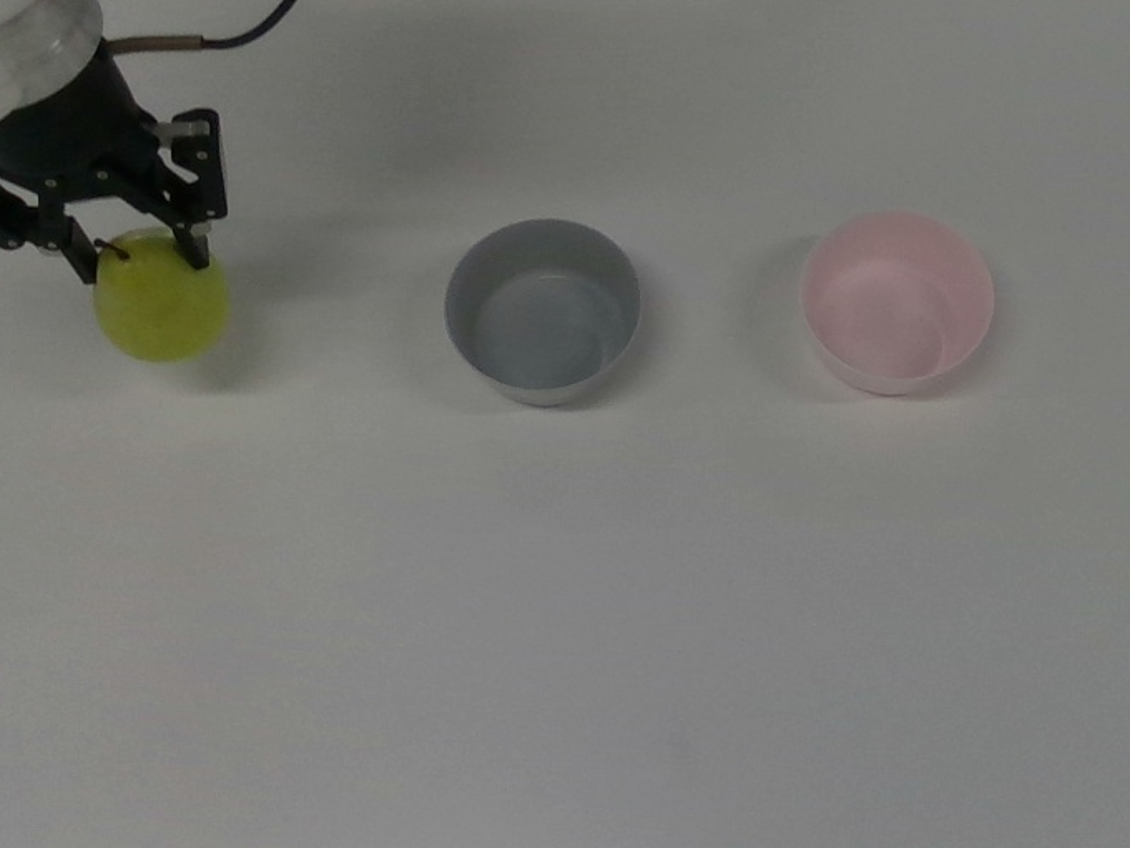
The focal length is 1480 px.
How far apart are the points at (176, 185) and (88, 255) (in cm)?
7.4
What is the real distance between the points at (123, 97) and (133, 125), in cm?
1.6
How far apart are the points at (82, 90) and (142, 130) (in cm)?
5.5
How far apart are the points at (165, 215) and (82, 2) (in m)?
0.153
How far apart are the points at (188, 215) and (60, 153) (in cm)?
10.0
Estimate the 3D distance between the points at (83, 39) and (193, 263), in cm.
18.8
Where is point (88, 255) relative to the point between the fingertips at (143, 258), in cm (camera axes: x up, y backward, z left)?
0.1, 1.0, 2.6
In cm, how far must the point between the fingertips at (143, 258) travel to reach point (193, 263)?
3.1
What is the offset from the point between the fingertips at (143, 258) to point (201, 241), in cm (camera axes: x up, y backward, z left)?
0.8, 1.6, -3.8
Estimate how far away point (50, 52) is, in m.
0.642
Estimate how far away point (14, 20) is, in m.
0.618
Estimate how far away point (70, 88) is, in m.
0.673
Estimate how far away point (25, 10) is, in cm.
61.9
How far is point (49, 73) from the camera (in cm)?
64.8
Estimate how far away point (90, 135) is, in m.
0.696
